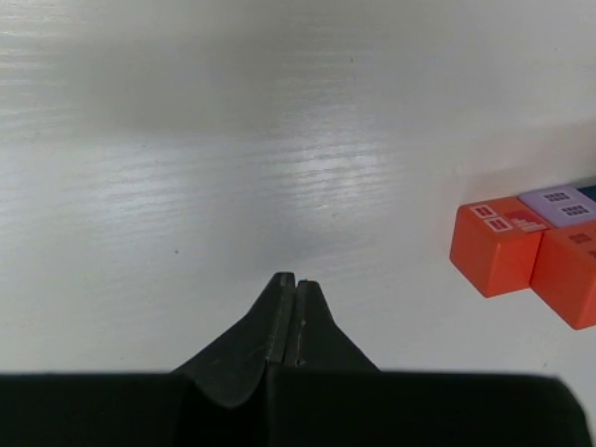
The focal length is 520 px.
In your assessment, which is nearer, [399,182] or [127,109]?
[127,109]

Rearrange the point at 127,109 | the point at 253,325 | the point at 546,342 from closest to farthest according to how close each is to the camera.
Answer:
the point at 253,325 < the point at 127,109 < the point at 546,342

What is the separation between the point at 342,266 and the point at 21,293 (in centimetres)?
12.2

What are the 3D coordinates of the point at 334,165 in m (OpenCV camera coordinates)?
(0.014, -0.022, 0.197)

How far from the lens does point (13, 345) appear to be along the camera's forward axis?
0.643 ft

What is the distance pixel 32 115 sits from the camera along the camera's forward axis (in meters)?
0.158

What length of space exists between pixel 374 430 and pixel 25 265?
17.9cm

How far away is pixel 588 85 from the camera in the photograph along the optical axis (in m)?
0.212

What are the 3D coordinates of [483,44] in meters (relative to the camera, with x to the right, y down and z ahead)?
(0.068, -0.065, 0.188)

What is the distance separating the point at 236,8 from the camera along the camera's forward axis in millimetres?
159

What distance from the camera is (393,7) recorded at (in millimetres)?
172

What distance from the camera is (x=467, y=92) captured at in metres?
0.197

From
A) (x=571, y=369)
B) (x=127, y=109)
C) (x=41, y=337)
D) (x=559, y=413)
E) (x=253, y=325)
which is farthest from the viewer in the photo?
(x=571, y=369)

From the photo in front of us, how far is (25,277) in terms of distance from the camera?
0.603ft

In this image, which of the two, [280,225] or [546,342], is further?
[546,342]

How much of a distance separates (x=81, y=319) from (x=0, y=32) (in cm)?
10.4

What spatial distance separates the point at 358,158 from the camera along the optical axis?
199 millimetres

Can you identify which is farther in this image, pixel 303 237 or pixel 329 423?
pixel 303 237

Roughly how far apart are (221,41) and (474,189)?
0.124 metres

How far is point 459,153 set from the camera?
0.211m

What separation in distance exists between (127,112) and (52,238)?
0.052 m

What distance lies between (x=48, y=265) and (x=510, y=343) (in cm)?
23.8

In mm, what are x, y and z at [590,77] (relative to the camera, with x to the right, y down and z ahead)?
(121, -60, 210)
